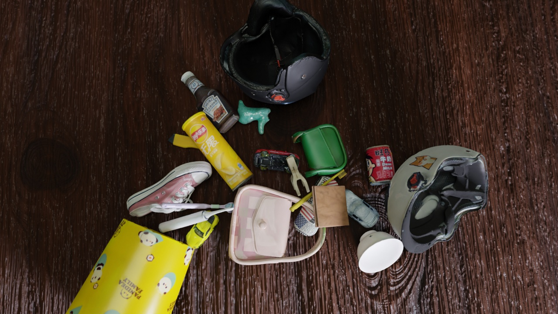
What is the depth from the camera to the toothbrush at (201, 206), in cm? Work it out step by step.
Edges: (160, 206), (233, 205)
Real size across the view ~ 18.2 cm
Size in pixels = sqrt((233 - 160)**2 + (206 - 205)**2) = 73 px
Focal length ~ 400 px
Distance from the camera = focal length * real size / size in pixels = 400 * 18.2 / 73 = 99.7 cm
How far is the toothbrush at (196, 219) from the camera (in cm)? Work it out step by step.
Edges: (159, 224), (234, 205)
Real size across the view ~ 19.2 cm
Size in pixels = sqrt((234 - 159)**2 + (224 - 205)**2) = 77 px
Distance from the camera = focal length * real size / size in pixels = 400 * 19.2 / 77 = 99.7 cm
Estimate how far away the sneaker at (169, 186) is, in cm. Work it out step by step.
Edges: (129, 214), (210, 164)
Real size across the view ~ 24.0 cm
Size in pixels = sqrt((210 - 129)**2 + (214 - 164)**2) = 95 px
Distance from the camera = focal length * real size / size in pixels = 400 * 24.0 / 95 = 101.1 cm
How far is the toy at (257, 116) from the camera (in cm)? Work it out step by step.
Edges: (237, 110), (269, 120)
Real size across the view ~ 9.0 cm
Size in pixels = sqrt((269 - 237)**2 + (120 - 110)**2) = 34 px
Distance from the camera = focal length * real size / size in pixels = 400 * 9.0 / 34 = 105.9 cm
